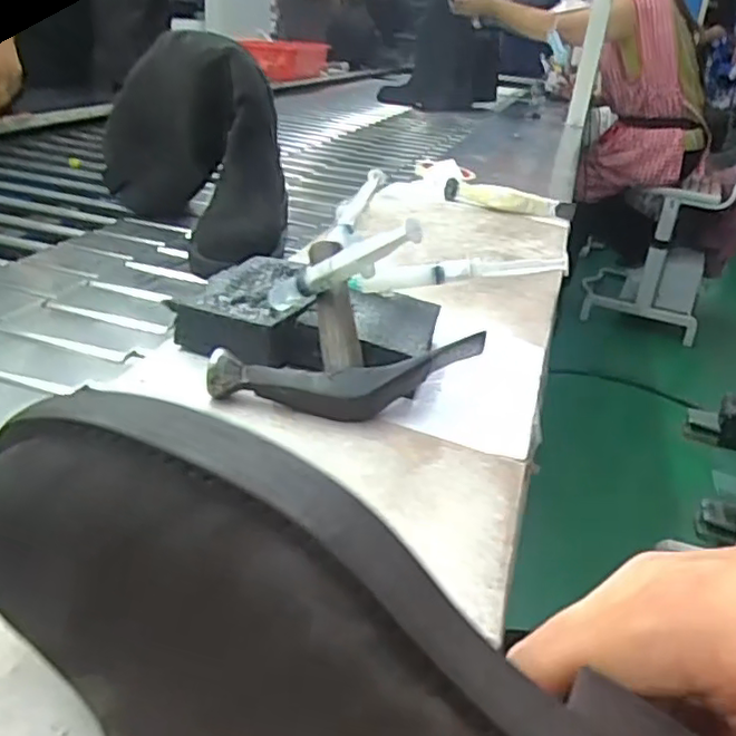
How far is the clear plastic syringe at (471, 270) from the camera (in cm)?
50.6
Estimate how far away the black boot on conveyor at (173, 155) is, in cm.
84.1
